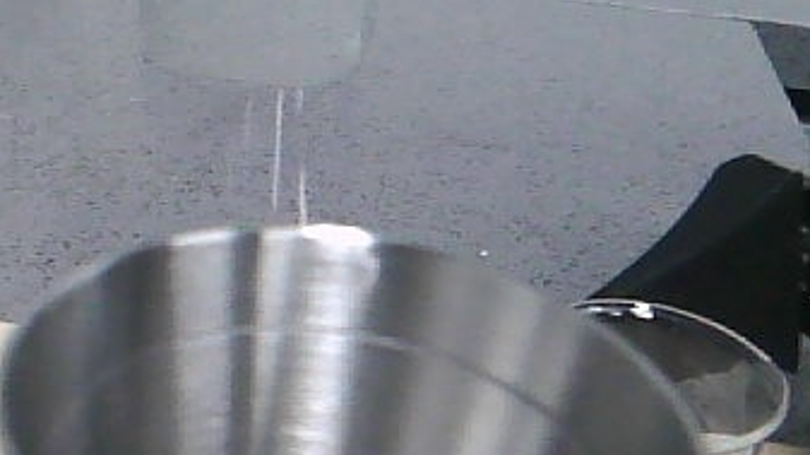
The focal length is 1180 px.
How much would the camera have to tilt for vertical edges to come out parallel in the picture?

roughly 27°

